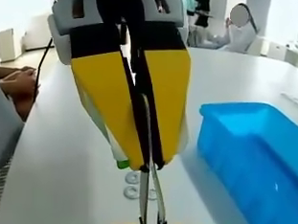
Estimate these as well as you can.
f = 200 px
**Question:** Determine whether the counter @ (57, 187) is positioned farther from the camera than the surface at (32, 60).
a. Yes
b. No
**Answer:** b. No

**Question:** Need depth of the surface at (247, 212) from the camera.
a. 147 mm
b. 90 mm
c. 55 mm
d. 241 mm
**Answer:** a. 147 mm

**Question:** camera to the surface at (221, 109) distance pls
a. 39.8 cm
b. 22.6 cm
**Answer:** b. 22.6 cm

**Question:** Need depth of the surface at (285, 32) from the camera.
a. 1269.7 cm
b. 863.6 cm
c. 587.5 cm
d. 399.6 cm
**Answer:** d. 399.6 cm

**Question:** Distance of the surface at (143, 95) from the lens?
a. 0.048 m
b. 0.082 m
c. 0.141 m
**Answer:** b. 0.082 m

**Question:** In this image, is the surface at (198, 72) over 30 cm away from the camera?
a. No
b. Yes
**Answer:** b. Yes

